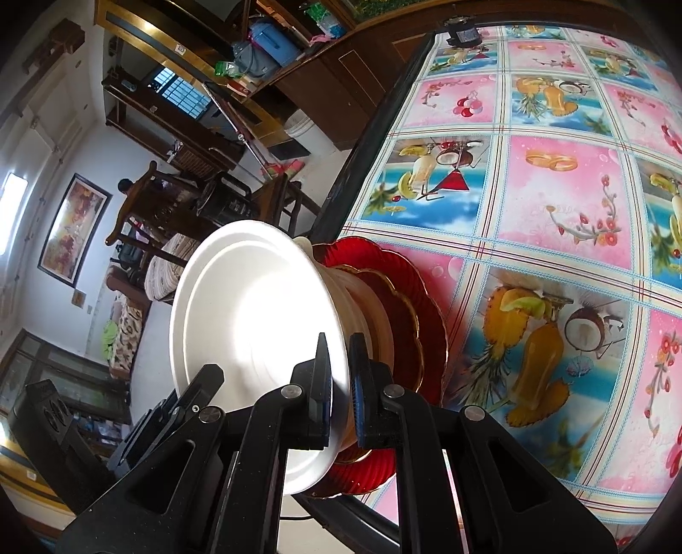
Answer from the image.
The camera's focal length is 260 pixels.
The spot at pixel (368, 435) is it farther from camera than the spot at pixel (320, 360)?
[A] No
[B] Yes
[A]
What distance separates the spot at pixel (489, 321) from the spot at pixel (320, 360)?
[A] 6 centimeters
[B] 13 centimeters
[B]
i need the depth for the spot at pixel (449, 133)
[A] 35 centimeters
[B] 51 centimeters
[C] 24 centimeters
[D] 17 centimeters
[C]
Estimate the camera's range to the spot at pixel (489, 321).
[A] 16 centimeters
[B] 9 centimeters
[A]
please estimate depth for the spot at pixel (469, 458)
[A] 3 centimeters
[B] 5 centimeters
[B]
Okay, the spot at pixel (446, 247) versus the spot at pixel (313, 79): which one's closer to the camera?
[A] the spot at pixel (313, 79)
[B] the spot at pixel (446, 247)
[B]
